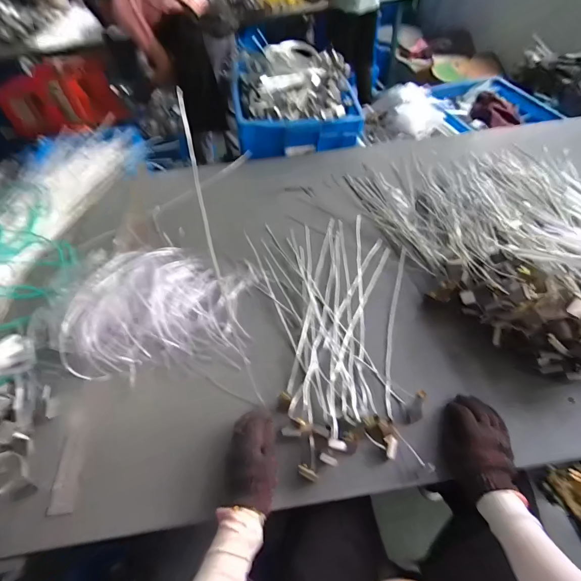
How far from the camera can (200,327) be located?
722 millimetres

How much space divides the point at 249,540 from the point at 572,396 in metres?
0.604

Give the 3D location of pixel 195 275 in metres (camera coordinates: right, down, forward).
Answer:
(-0.223, -0.035, 0.807)

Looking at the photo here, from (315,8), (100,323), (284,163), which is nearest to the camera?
(100,323)

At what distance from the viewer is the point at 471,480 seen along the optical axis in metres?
0.523

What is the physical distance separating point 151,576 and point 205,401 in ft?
1.785

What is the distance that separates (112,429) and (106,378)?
0.315 ft

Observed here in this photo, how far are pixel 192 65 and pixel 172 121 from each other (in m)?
0.656

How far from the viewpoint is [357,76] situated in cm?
250.5

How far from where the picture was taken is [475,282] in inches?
27.61

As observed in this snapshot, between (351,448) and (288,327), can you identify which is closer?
(351,448)

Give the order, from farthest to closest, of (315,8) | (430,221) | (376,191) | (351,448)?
(315,8), (376,191), (430,221), (351,448)

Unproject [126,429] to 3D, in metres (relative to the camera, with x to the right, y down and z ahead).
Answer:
(-0.304, 0.256, 0.633)

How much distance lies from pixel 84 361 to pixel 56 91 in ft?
7.224

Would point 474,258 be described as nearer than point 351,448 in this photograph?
No

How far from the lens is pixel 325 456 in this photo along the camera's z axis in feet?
1.811

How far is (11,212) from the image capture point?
1045mm

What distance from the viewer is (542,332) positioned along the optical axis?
594 mm

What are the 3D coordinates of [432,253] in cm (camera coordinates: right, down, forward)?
(32.7, -8.5, 79.2)

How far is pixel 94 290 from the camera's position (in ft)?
2.391

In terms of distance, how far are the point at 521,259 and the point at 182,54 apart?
188.6cm

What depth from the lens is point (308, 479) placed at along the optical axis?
1.781 feet

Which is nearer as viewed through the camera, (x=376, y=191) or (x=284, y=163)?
(x=376, y=191)
